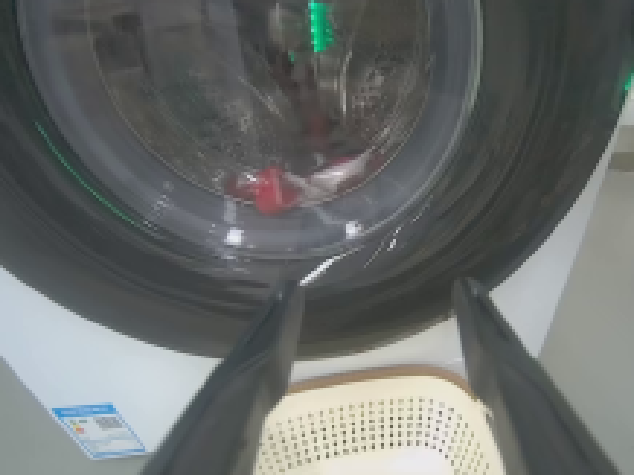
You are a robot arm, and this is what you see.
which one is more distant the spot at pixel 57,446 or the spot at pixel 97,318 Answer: the spot at pixel 57,446
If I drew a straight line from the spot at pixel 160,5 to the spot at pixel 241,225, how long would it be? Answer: 18.7 centimetres
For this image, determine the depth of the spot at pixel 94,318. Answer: 35.6 centimetres
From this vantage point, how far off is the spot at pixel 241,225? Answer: 39.1 centimetres
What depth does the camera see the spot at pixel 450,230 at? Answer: 32.6 centimetres
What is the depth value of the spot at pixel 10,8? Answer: 26.8 centimetres
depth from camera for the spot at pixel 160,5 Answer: 31.4 centimetres
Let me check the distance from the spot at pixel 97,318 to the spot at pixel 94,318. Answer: 0.3 centimetres
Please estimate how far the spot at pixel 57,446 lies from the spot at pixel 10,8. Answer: 57.6 centimetres
